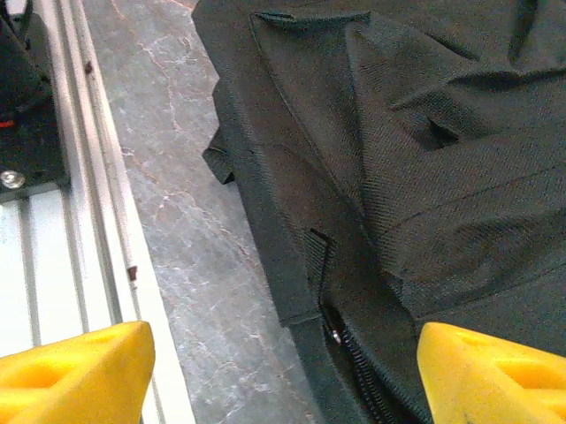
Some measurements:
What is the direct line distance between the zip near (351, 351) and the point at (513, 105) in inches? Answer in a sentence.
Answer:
The real-world distance between the zip near (351, 351) and the point at (513, 105) is approximately 5.8 inches.
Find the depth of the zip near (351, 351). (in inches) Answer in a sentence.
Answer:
In this image, the depth of the zip near (351, 351) is roughly 5.5 inches.
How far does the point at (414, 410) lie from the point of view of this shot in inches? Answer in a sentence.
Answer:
The point at (414, 410) sits 5.1 inches from the camera.
